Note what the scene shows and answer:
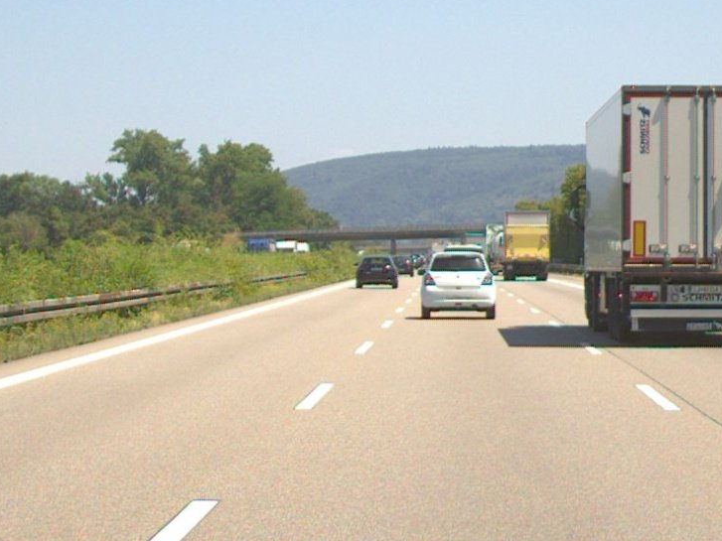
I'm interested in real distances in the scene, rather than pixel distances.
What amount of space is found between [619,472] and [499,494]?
219 centimetres

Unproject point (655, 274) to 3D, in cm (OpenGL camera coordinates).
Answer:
(451, -6, -5194)

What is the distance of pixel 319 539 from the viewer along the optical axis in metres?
17.7

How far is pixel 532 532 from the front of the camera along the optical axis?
18.1m

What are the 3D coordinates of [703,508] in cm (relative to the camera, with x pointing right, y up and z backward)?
(200, -138, -1975)

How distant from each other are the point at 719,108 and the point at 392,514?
33102 millimetres

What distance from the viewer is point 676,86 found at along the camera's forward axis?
5169 centimetres

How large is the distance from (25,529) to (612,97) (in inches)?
1358

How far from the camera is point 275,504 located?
65.7 ft

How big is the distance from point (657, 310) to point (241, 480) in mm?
32805

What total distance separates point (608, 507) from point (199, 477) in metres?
3.43

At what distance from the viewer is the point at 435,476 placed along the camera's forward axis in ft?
73.2

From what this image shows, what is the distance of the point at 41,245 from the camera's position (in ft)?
194

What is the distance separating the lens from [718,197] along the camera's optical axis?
51.8 meters

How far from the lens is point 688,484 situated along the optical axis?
21700mm

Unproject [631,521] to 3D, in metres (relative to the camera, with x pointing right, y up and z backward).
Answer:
(1.50, -1.39, -18.95)

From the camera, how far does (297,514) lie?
757 inches

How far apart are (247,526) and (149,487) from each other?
9.07ft
